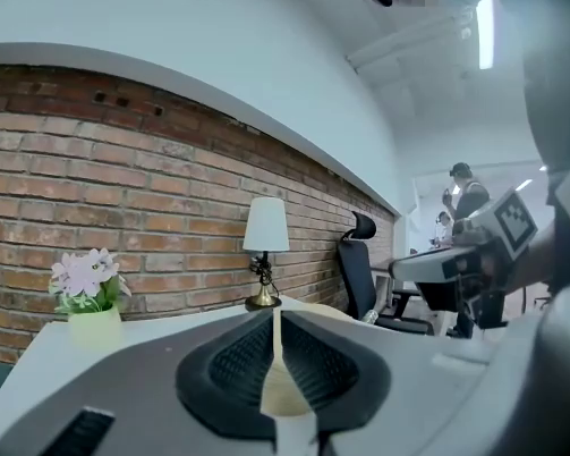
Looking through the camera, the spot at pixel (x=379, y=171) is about 151.5 centimetres away.
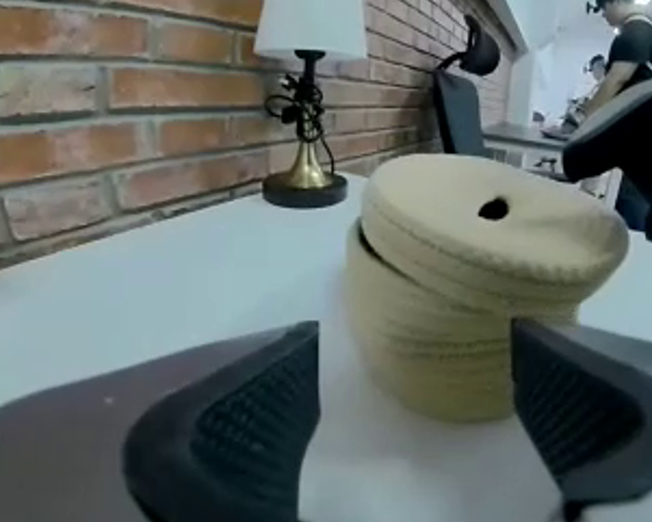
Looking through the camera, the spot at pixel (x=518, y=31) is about 149.1 centimetres away.
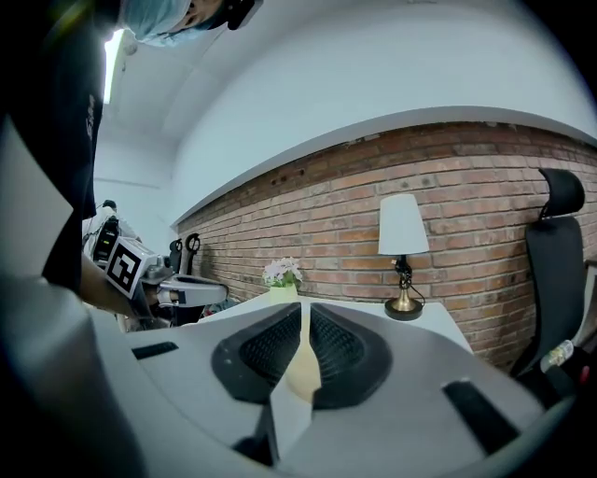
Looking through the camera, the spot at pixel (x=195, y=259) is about 151.2 centimetres away.
